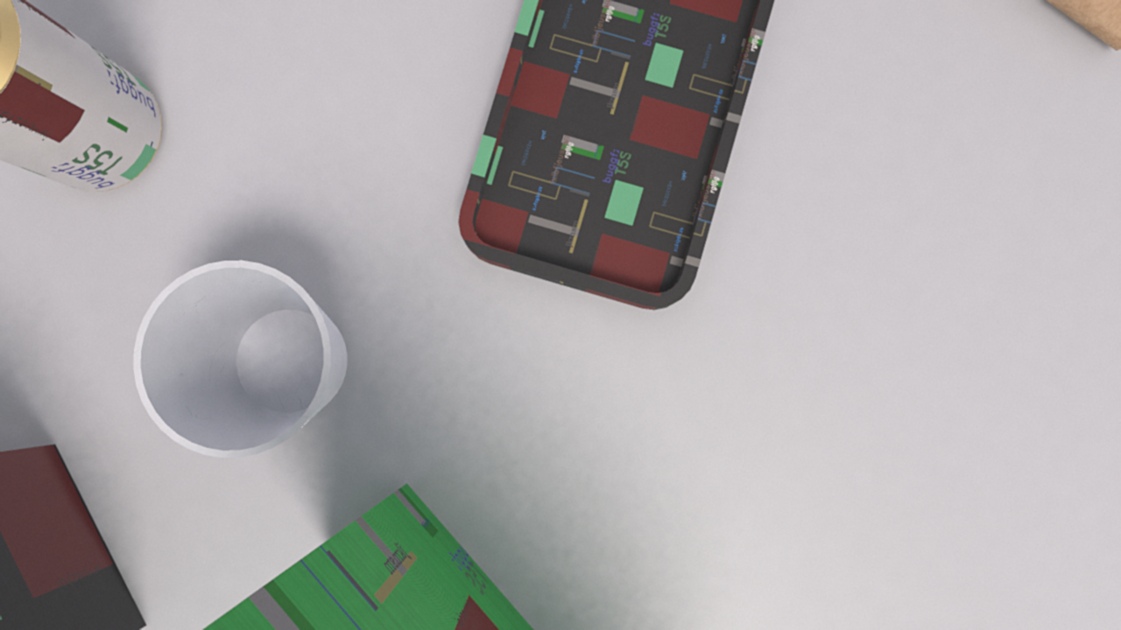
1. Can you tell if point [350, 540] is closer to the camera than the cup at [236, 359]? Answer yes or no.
yes
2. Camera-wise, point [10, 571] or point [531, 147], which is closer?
point [10, 571]
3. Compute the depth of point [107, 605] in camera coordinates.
39.6 centimetres
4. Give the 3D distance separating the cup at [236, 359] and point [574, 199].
19.0 centimetres
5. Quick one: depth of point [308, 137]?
43.5 centimetres
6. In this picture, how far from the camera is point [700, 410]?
42.5 centimetres
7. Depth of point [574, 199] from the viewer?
42.9 centimetres
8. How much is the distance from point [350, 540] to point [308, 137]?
22.8 centimetres
